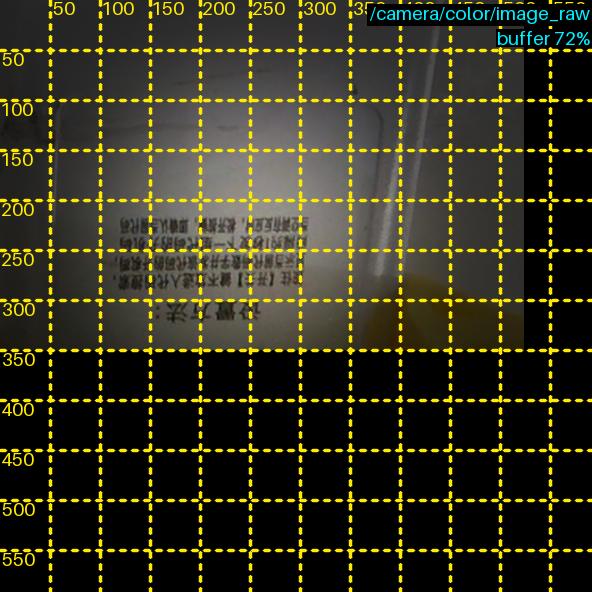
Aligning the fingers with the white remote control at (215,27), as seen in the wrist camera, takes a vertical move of 4.8cm up.
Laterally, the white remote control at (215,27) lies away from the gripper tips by 0.2cm right.
